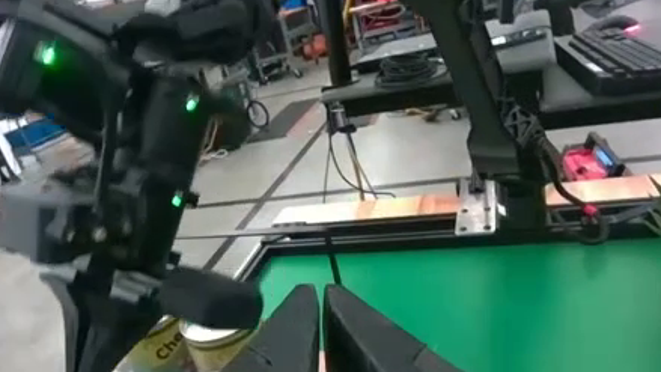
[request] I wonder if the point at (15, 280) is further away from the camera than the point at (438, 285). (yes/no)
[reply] Yes
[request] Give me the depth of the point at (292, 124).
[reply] 4917 mm
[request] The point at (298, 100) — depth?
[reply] 5539 mm
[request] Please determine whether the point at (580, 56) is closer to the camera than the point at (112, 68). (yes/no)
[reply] No
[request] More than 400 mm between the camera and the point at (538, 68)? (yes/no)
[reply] Yes
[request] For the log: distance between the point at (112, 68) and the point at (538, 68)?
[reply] 890 mm
